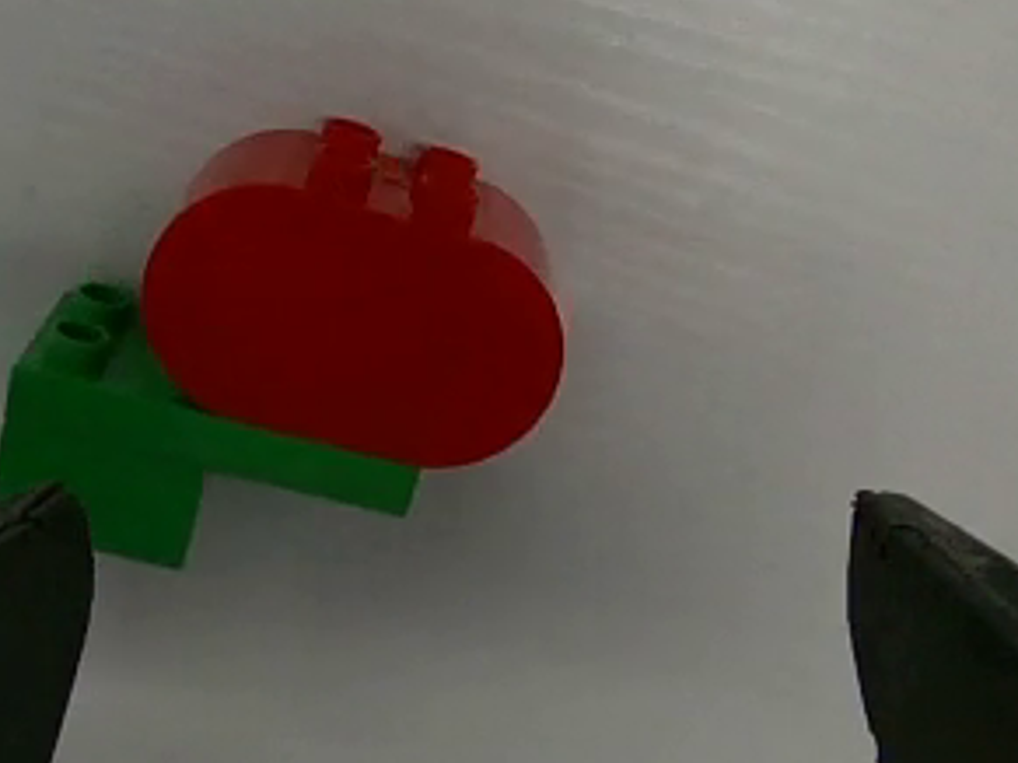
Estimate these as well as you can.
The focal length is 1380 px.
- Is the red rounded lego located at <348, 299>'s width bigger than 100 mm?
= No.
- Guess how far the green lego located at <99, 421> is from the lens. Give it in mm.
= 209
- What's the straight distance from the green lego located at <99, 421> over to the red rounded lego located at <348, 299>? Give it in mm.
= 43
